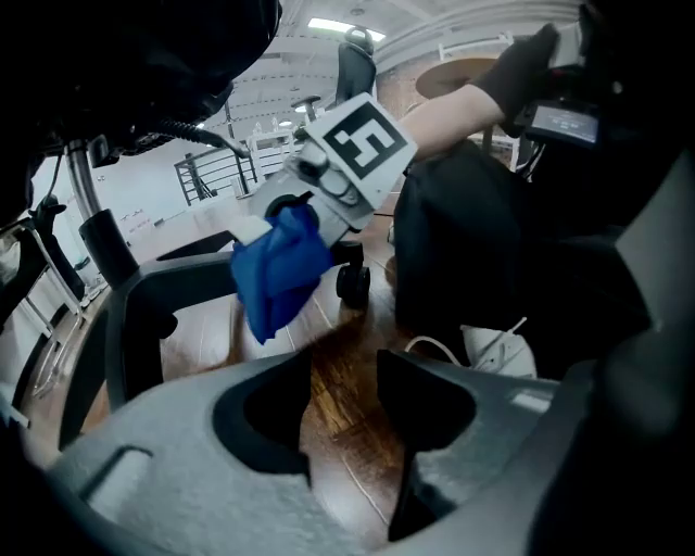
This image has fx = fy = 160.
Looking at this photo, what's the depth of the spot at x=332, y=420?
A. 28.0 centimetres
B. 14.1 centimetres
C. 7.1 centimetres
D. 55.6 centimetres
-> B.
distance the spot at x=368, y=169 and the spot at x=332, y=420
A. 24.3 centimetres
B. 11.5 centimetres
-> A.
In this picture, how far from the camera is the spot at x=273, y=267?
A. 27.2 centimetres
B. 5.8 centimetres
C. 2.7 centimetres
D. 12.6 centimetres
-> D.
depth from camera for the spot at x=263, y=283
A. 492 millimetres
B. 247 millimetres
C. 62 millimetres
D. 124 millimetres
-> D.
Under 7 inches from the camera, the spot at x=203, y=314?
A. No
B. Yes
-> A.
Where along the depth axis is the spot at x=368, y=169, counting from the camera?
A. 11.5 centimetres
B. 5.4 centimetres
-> A.
